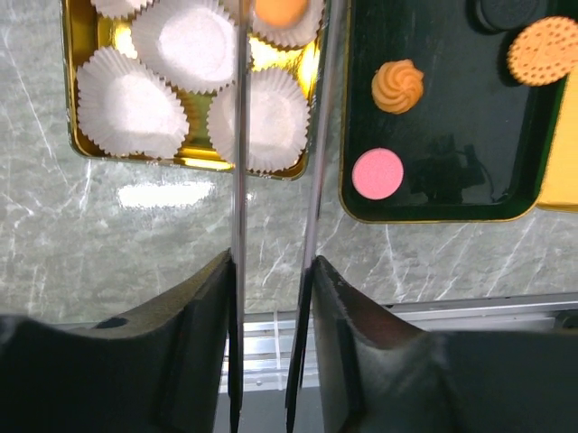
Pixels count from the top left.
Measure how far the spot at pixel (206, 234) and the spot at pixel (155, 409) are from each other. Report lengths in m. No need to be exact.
Roughly 0.27 metres.
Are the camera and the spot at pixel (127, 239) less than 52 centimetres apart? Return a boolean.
True
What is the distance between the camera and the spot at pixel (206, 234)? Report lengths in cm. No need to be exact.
Roughly 33 centimetres.
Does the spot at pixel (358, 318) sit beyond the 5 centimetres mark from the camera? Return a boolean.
True
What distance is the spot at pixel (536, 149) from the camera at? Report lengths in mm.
Roughly 308 millimetres.
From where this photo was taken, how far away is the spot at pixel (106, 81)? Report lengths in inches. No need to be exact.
Roughly 10 inches.
